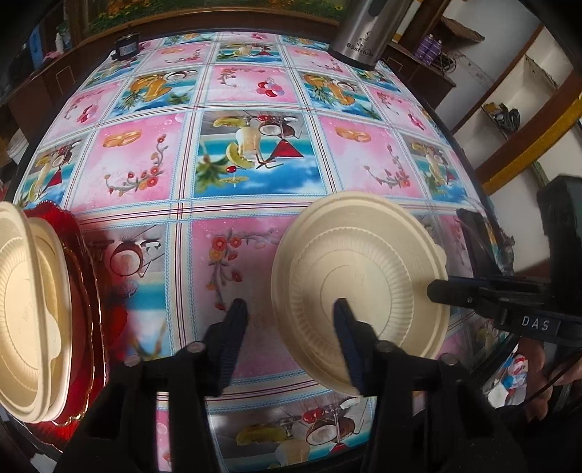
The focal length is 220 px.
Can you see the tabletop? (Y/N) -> Y
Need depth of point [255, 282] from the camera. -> 167 millimetres
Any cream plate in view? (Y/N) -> Y
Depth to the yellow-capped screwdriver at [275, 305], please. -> not in this picture
